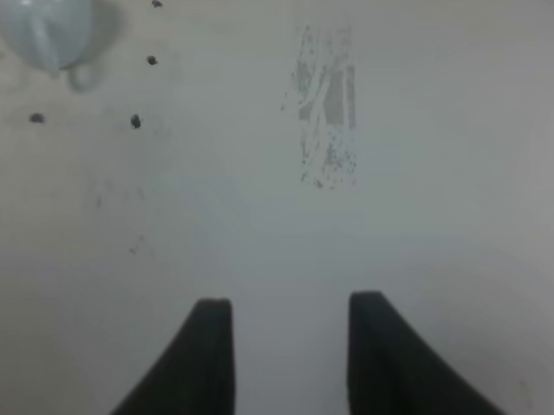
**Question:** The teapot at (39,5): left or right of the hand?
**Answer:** Left.

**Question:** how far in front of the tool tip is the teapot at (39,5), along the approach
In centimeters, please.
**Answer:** 35.5 cm.

